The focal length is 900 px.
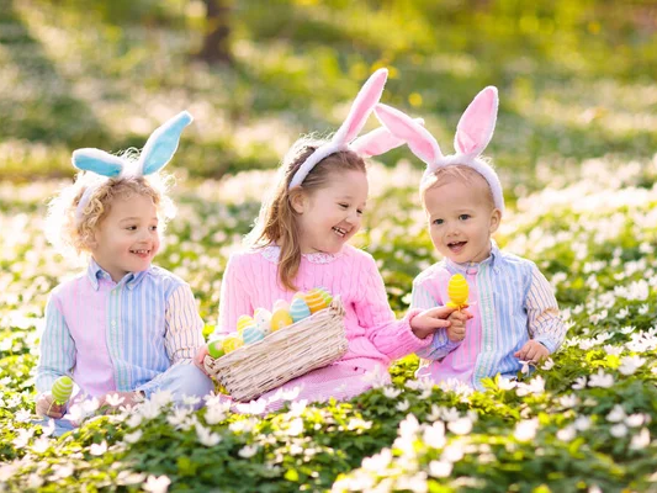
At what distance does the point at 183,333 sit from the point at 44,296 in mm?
2943

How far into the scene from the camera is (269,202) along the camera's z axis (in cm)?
483

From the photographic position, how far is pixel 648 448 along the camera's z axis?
312 centimetres

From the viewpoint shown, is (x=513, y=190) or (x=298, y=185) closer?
(x=298, y=185)

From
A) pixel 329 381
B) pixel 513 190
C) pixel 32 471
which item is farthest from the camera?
pixel 513 190

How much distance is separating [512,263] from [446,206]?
476mm

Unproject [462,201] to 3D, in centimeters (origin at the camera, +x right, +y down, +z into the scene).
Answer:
(66, -22, 446)

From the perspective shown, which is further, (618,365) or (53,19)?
(53,19)

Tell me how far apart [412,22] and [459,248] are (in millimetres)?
25685

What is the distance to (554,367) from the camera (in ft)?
13.7

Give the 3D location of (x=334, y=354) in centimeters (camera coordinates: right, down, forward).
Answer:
(3, 49, 409)

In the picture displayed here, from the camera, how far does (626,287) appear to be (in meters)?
6.21

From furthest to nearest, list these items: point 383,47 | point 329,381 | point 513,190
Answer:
point 383,47 > point 513,190 > point 329,381

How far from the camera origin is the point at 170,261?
26.5 feet

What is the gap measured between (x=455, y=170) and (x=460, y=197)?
16 cm

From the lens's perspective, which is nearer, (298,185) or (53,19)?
(298,185)

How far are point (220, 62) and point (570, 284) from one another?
1746cm

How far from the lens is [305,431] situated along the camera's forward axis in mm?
3718

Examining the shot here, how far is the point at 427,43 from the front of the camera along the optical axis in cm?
2821

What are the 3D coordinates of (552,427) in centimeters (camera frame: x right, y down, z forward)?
(83, 67, 334)

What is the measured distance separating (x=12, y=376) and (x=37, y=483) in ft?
7.22

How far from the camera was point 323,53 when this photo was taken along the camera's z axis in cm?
2541

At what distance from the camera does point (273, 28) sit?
28.8 m
